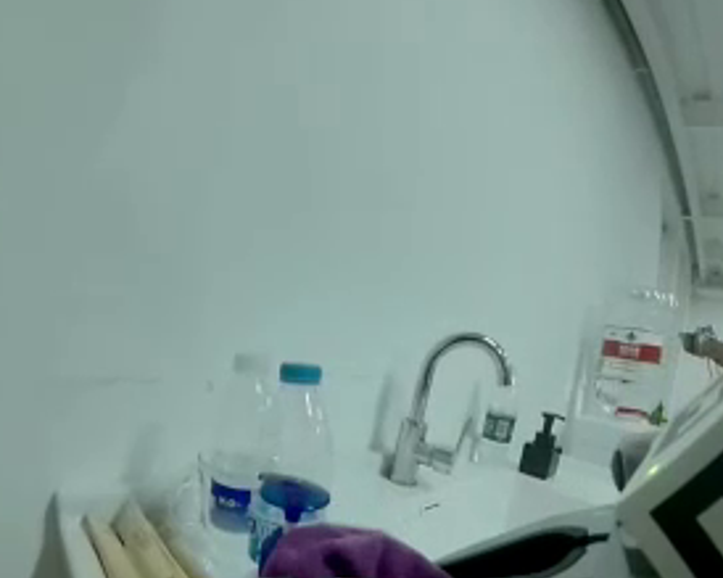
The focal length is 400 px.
Input: Which of the spot at (426, 299) and the cloth is the camera farther from?
Output: the spot at (426, 299)
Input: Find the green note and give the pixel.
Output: not in this picture
